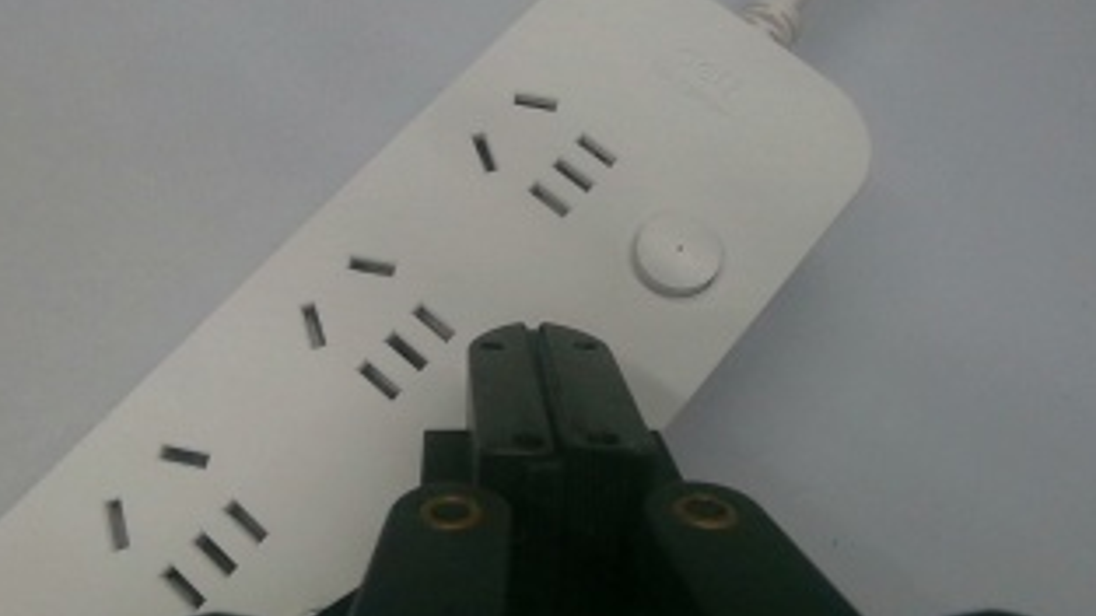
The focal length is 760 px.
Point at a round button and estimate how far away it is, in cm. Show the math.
Position in the image: (677, 253)
Opposite edges: (635, 255), (723, 255)
Size in pixels = 723 - 635 = 88 px
True size: about 1.4 cm
Depth = focal length * true size / size in pixels = 760 * 1.4 / 88 = 12.1 cm
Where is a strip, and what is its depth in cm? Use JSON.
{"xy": [288, 393], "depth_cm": 12.0}
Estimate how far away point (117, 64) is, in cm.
17.3
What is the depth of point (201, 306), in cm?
15.7
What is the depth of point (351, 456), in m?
0.12
